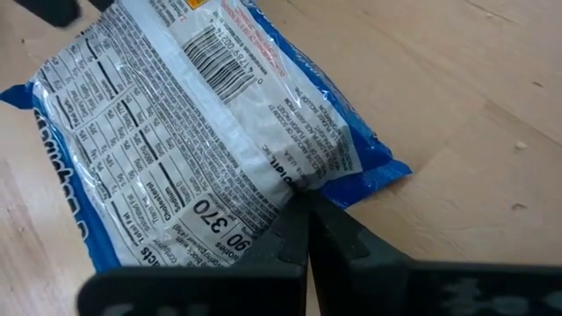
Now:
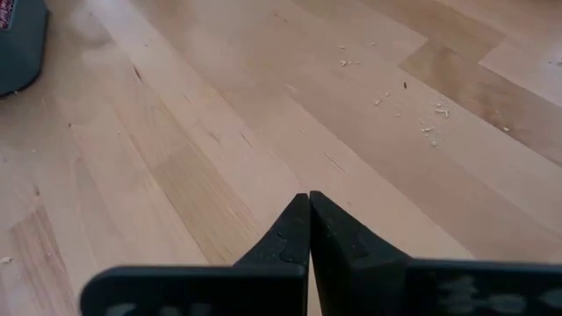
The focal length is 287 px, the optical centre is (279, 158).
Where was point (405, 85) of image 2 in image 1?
out of view
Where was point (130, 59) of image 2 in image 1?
out of view
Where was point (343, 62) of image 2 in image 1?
out of view
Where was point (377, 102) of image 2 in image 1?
out of view
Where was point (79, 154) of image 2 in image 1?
out of view
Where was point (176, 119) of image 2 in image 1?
out of view
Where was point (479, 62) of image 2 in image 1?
out of view
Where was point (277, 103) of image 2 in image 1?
out of view
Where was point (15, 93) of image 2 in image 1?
out of view
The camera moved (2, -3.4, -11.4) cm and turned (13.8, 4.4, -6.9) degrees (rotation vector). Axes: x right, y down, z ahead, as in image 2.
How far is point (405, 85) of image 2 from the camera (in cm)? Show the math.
Match in image 1: out of view, so can't triangulate
Depth ≈ 25.4 cm
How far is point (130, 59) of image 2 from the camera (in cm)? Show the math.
Match in image 1: out of view, so can't triangulate
Depth ≈ 33.2 cm
